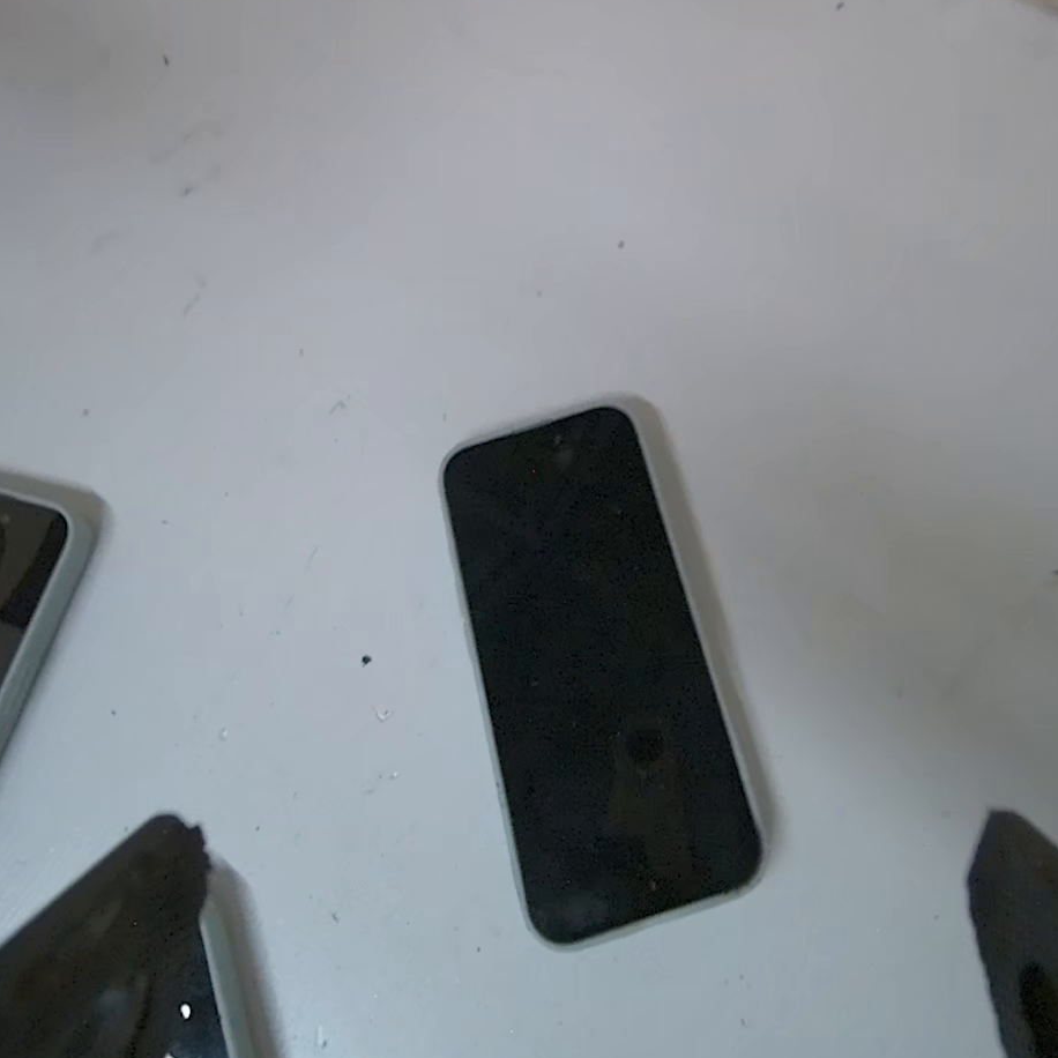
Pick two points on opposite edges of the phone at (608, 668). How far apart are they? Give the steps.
Actual span ≈ 7.3 cm
Opposite edges: (484, 700), (703, 644)
Span in pixels = √((703 − 484)² + (700 − 644)²) = 226 px
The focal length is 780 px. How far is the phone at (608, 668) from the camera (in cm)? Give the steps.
Depth = focal length × actual span / span in pixels = 780 × 7.3 / 226 = 25.2 cm
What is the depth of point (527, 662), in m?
0.254
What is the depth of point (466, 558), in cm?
26.8
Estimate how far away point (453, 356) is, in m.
0.303
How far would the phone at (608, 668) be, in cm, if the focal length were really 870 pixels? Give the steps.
Depth = focal length × actual span / span in pixels = 870 × 7.3 / 226 = 28.1 cm
